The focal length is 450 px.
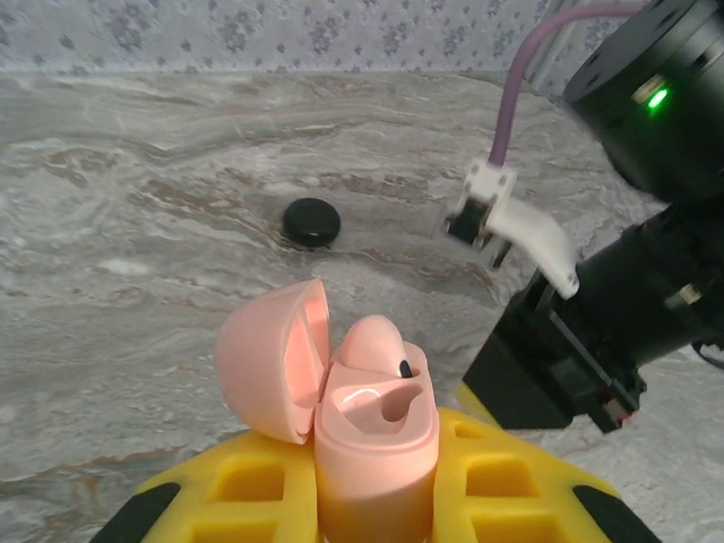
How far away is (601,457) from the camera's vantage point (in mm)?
321

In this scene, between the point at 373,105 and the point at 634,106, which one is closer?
the point at 634,106

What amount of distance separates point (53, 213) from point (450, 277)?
12.62 inches

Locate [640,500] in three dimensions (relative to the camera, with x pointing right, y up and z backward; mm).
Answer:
(191, -160, -307)

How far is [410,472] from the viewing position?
0.210ft

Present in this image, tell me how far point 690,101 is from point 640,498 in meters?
0.284

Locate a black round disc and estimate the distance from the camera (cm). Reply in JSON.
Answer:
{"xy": [312, 221], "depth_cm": 37.1}

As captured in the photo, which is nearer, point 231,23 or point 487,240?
point 487,240

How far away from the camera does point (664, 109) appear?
0.484 ft

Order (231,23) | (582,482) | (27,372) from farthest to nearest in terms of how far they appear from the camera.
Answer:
(231,23) → (27,372) → (582,482)

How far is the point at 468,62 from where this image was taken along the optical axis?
2.446 ft

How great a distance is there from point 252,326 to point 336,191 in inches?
14.62

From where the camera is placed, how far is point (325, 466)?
66 mm

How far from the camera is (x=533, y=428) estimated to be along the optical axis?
0.751 ft

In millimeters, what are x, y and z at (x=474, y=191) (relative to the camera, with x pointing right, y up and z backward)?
(51, 38, -210)

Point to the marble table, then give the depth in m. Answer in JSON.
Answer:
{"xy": [136, 226], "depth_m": 0.341}

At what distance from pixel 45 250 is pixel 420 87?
1.663 ft

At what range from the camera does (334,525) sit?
0.068m

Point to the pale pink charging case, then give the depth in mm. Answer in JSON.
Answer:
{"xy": [372, 451], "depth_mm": 63}

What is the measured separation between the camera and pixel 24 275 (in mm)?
291
